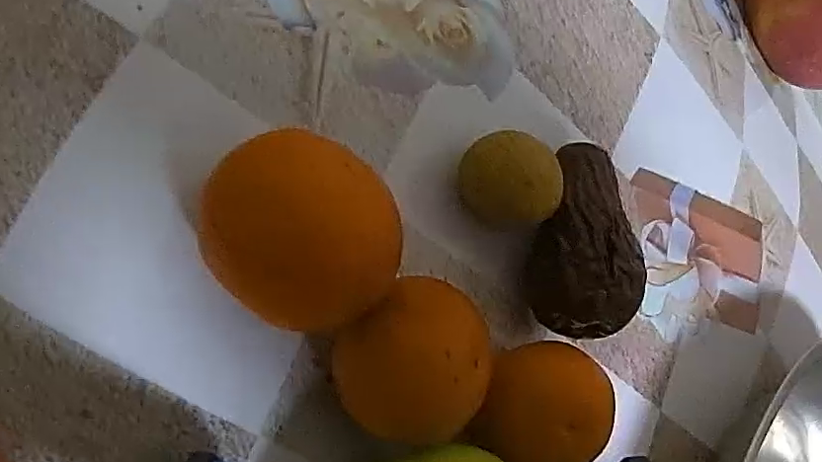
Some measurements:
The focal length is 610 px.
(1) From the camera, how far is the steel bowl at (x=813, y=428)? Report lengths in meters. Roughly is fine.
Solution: Depth: 0.28 meters.
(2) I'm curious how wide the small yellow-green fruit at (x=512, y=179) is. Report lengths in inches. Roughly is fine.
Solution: Just about 1 inch.
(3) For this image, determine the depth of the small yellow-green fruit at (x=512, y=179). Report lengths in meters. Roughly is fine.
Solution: 0.14 meters or so.
